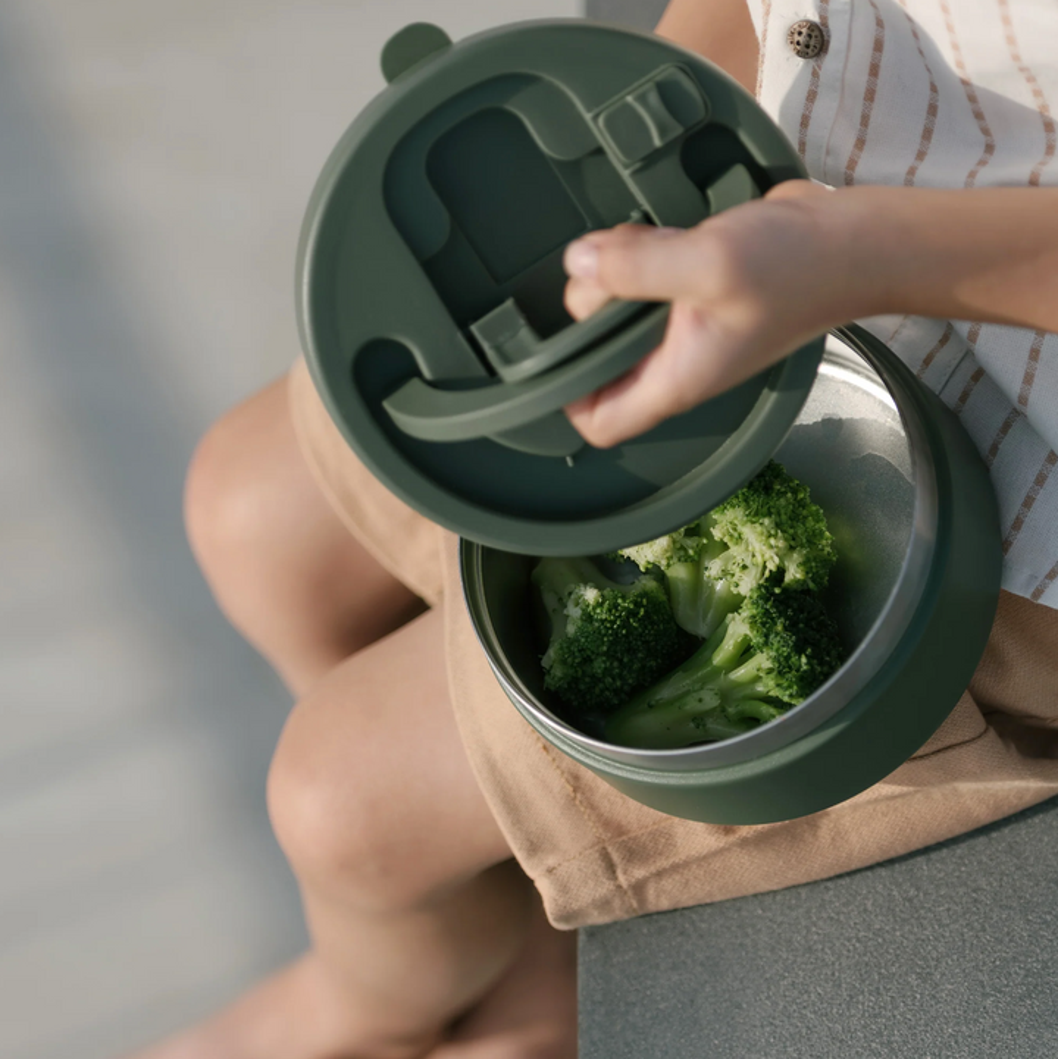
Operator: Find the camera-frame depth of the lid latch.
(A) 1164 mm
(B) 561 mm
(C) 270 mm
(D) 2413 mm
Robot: (C)
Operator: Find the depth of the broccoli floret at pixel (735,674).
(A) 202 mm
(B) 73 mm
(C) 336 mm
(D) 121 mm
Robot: (C)
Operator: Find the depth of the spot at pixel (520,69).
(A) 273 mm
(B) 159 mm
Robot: (A)
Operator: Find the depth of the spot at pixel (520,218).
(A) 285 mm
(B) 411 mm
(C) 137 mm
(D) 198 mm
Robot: (A)
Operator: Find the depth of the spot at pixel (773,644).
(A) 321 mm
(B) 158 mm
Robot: (A)
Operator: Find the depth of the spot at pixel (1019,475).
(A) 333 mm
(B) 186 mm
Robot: (A)
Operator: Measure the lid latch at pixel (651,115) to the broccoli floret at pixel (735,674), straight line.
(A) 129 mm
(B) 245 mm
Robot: (A)
